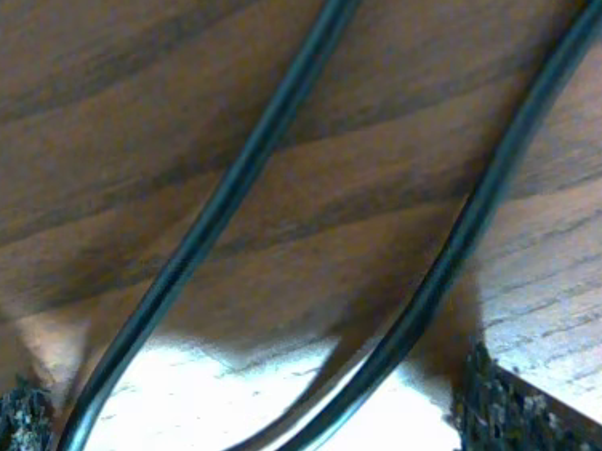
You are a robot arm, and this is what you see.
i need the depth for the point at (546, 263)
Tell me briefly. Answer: Its depth is about 0.094 meters.
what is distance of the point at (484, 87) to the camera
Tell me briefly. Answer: Around 0.084 meters.
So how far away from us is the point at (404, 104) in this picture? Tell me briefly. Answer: That's 0.083 meters.
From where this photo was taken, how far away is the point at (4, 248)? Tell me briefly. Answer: Its depth is about 0.083 meters.
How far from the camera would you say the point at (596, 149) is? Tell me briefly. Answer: Looks like 0.089 meters.
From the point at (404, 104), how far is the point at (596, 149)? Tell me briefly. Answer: Somewhere around 0.032 meters.
